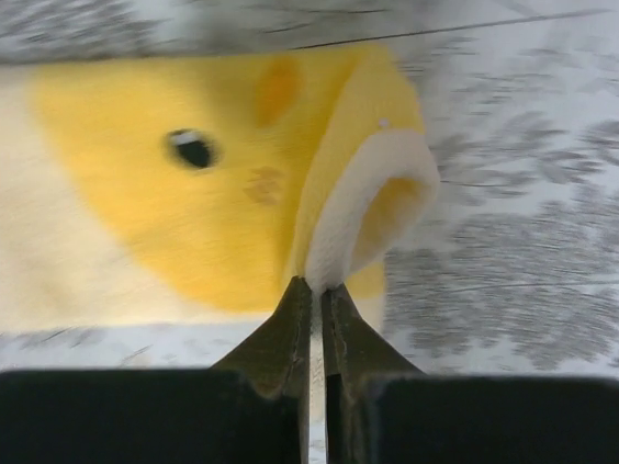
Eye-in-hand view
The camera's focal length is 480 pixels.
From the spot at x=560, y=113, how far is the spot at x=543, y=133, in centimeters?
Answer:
0.9 cm
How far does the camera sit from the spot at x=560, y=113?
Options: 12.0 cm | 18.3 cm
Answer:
18.3 cm
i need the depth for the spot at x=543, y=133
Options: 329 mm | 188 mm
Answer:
188 mm
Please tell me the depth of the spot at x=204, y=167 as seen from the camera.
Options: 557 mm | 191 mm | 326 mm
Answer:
191 mm
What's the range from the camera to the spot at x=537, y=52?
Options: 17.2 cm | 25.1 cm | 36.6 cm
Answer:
17.2 cm
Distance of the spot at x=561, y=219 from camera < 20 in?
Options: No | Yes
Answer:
Yes
